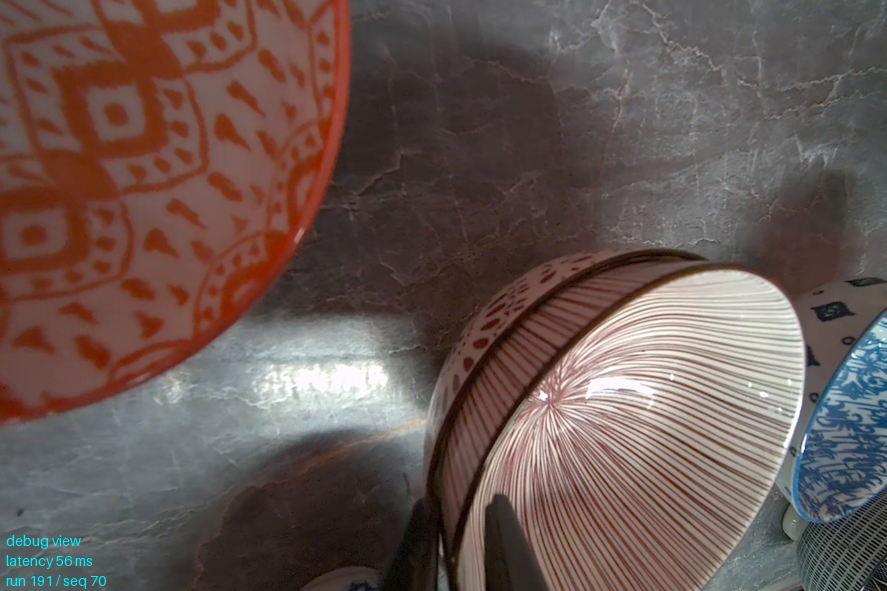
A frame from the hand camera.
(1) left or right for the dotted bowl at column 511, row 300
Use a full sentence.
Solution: Relative to the gripper, the dotted bowl at column 511, row 300 is on the right.
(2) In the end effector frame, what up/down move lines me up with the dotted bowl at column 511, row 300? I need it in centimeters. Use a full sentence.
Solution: According to the wrist camera, the dotted bowl at column 511, row 300 sits relative to the claw's center line at 4 centimetres up.
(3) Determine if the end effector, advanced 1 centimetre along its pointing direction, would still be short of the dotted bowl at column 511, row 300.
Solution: yes
